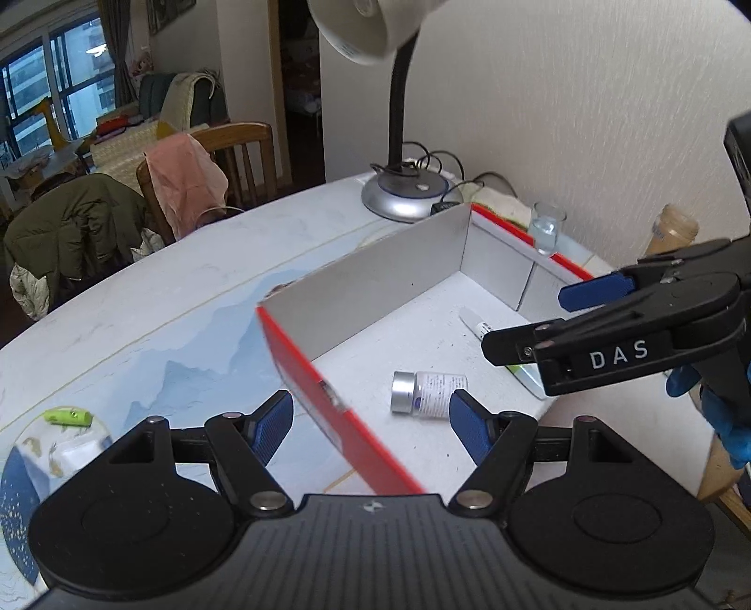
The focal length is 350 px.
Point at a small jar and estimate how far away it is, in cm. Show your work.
Location: (421, 394)
Endpoints: (427, 417), (430, 372)
Size in the image = √((430 − 427)² + (417 − 372)²) = 45 px
True size ≈ 4.1 cm
Distance = focal length × true size / size in the image = 350 × 4.1 / 45 = 31.9 cm
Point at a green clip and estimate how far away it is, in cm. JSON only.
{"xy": [84, 420], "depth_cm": 28.7}
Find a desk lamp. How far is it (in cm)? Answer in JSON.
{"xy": [366, 30], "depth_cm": 32.1}
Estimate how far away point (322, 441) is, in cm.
31.0
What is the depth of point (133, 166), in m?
1.323
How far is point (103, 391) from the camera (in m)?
0.328
